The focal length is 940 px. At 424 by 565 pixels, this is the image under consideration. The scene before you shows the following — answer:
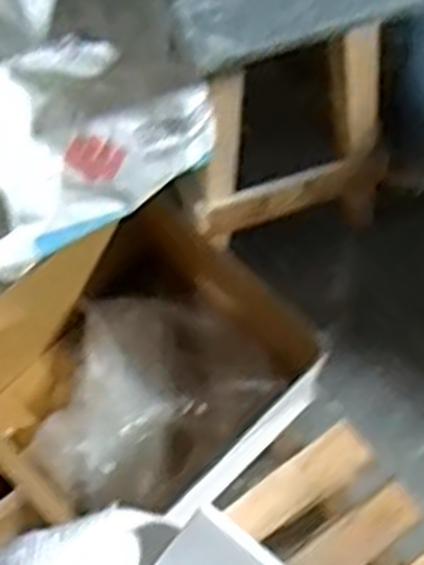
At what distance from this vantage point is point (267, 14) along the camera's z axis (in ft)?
2.882

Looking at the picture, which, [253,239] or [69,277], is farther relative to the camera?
[253,239]

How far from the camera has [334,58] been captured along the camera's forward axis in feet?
3.475

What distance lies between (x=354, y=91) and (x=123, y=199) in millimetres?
297

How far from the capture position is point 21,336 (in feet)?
4.180

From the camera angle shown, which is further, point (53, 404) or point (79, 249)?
point (53, 404)

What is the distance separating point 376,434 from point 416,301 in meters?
0.207

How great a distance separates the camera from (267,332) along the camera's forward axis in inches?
48.33

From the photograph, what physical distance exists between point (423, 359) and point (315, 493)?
0.277 meters

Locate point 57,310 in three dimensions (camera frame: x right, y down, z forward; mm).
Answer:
(-205, 37, 1256)

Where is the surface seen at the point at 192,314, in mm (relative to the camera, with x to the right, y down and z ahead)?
(-25, 42, 1247)

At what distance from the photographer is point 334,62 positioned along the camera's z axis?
1069 millimetres

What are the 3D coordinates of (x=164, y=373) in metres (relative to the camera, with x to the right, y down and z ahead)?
(-0.066, 0.128, 1.316)

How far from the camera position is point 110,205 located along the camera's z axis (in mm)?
1077

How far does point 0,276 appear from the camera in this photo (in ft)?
3.527

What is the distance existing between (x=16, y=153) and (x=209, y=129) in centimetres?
21.0

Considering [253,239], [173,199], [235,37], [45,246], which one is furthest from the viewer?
[253,239]

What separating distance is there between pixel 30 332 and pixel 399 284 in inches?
21.24

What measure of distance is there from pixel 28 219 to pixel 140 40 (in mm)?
228

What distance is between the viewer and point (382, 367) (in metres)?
1.401

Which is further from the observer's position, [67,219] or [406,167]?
[406,167]

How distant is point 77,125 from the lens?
1.019 m

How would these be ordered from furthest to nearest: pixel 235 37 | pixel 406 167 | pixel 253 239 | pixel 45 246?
pixel 253 239 → pixel 406 167 → pixel 45 246 → pixel 235 37
